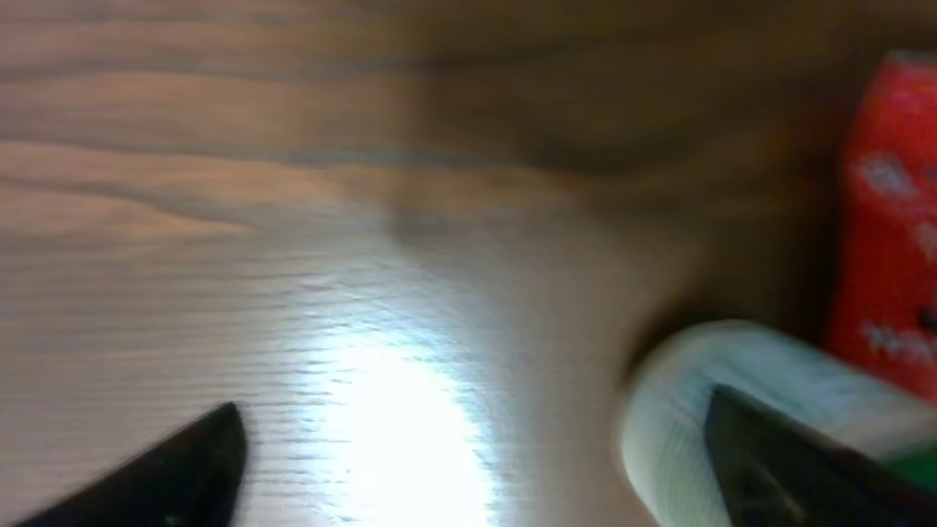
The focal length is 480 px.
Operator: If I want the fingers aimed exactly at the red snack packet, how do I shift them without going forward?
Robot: Right: 11.4 cm; up: 0.2 cm.
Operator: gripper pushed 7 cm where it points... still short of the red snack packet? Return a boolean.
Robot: False
